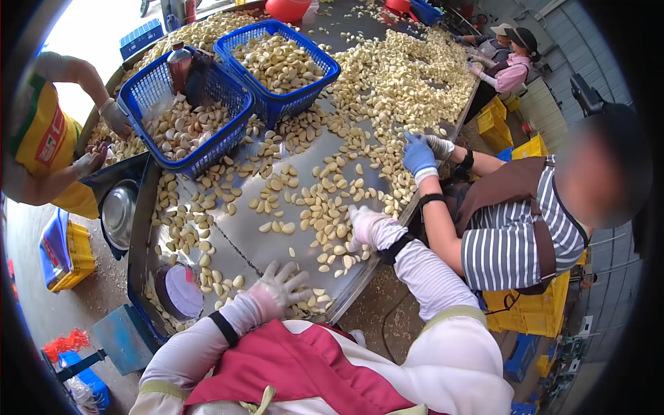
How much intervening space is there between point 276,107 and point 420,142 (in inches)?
15.26

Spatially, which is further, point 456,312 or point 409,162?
point 409,162

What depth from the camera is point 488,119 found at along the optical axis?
7.005 feet

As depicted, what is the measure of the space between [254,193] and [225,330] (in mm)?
321

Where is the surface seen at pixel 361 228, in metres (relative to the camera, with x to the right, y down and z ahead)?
(0.074, 0.047, 0.430)

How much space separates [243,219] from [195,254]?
15.4 centimetres

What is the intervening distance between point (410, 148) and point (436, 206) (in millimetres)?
181

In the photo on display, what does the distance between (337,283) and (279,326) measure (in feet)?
0.758

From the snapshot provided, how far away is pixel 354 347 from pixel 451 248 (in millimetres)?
277

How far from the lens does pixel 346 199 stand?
56.3 cm

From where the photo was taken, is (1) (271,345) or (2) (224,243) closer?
(1) (271,345)

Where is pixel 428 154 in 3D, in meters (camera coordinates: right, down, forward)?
(0.270, -0.134, 0.500)

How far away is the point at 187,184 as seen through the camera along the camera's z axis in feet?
1.487

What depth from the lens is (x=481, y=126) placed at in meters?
2.255

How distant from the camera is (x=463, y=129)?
2.204 metres

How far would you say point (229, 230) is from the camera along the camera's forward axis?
18.23 inches

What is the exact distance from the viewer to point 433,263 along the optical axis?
0.329 metres

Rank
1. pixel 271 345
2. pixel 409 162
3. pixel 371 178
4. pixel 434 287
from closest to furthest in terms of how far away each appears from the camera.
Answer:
1. pixel 271 345
2. pixel 434 287
3. pixel 409 162
4. pixel 371 178

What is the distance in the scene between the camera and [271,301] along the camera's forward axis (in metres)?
0.384

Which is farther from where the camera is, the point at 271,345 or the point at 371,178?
the point at 371,178

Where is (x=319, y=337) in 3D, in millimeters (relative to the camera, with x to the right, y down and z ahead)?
(-7, 158, 219)

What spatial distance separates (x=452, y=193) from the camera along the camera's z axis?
1.679 feet

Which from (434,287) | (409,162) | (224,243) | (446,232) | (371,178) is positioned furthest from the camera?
(371,178)
